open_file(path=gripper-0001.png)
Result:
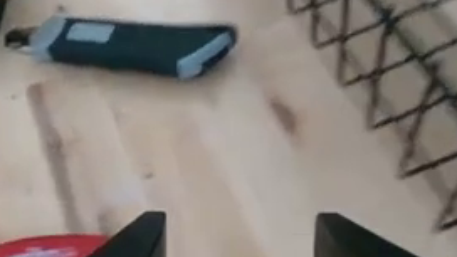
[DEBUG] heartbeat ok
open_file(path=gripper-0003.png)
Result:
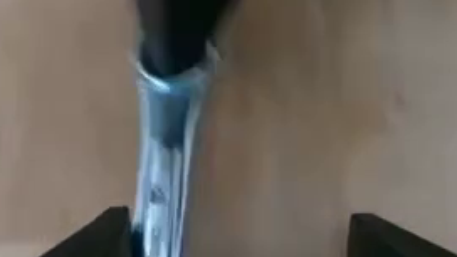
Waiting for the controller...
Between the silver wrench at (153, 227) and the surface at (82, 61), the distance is 0.039 meters.
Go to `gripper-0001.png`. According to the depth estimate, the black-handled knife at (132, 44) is 0.327 meters from the camera.
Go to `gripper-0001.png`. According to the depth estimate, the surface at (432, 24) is 0.356 meters from the camera.
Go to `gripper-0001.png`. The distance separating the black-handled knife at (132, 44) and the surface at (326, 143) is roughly 0.129 meters.
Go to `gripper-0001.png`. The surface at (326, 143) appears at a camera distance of 0.311 meters.
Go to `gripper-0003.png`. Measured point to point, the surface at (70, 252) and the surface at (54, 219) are 0.029 meters apart.
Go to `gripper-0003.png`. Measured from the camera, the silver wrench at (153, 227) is 0.107 meters away.
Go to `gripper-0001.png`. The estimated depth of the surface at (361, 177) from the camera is 0.299 meters.
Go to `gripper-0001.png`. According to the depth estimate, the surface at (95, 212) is 0.286 meters from the camera.
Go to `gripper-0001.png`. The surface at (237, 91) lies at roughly 0.332 meters from the camera.
